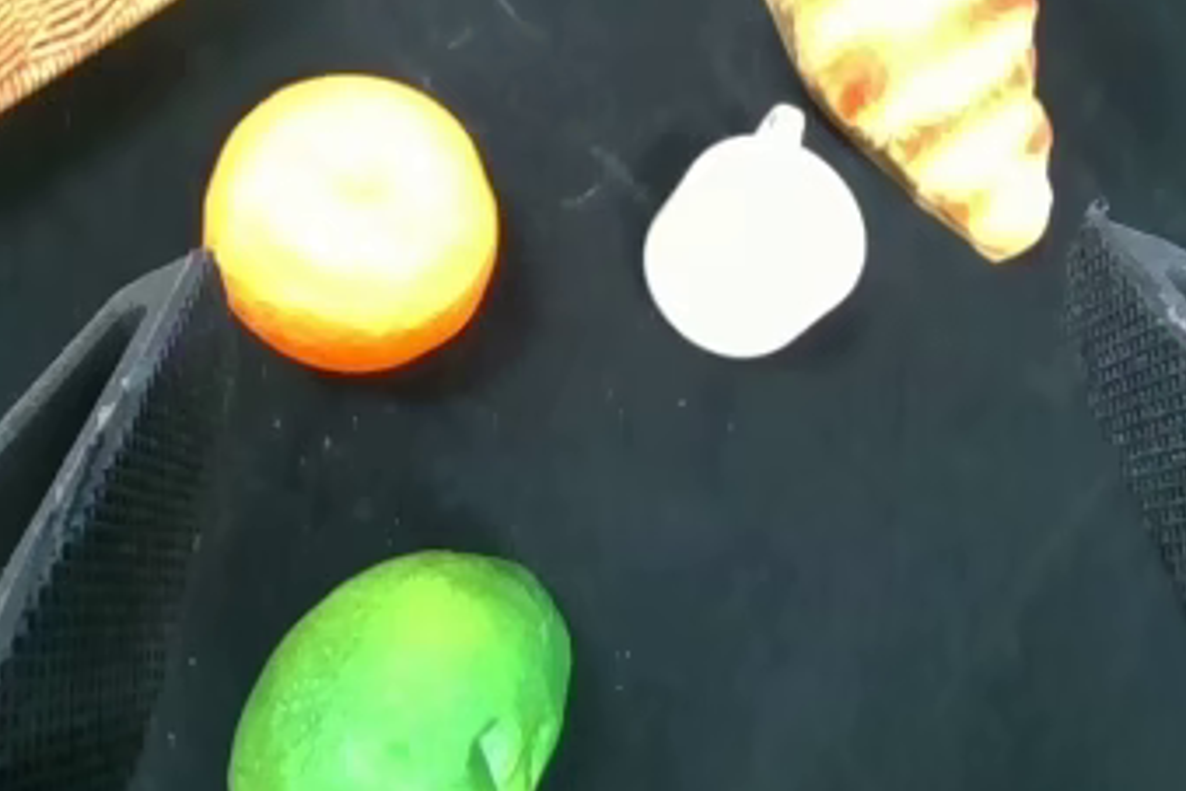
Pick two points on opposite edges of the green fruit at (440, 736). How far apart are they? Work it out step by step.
Physical size ≈ 6.6 cm
Endpoints: (236, 736), (558, 736)
Size in pixels = 558 - 236 = 322 px
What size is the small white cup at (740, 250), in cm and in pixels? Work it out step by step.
Physical size ≈ 6.2 cm
Endpoints: (656, 303), (846, 185)
Size in pixels = √((846 - 656)² + (303 - 185)²) = 224 px
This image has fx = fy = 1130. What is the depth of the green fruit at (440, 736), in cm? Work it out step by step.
Distance from the camera = focal length × physical size / size in pixels = 1130 × 6.6 / 322 = 23.2 cm
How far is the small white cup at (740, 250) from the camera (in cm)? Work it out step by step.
Distance from the camera = focal length × physical size / size in pixels = 1130 × 6.2 / 224 = 31.3 cm
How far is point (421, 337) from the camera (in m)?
0.282
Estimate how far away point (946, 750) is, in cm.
30.2
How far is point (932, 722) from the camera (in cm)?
30.4
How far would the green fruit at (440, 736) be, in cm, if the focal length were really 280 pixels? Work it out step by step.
Distance from the camera = focal length × physical size / size in pixels = 280 × 6.6 / 322 = 5.7 cm
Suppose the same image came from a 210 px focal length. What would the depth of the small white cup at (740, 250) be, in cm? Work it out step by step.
Distance from the camera = focal length × physical size / size in pixels = 210 × 6.2 / 224 = 5.8 cm
